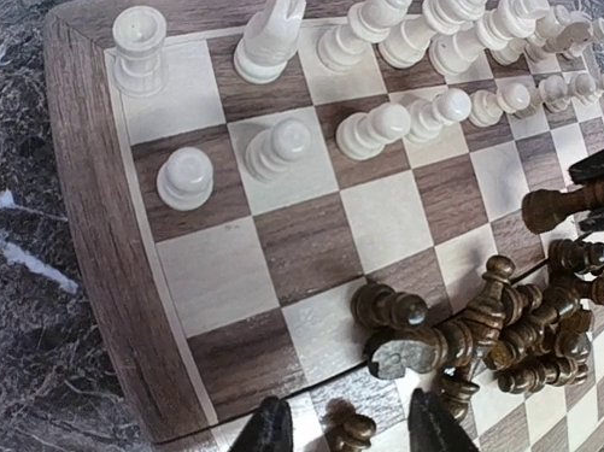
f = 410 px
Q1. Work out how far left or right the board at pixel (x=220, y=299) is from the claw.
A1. 3.9 centimeters to the left

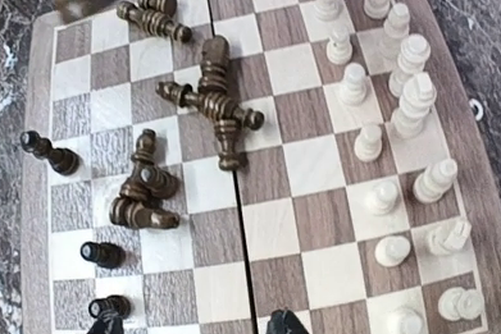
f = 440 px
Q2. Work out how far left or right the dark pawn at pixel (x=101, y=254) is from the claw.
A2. 5.0 centimeters to the left

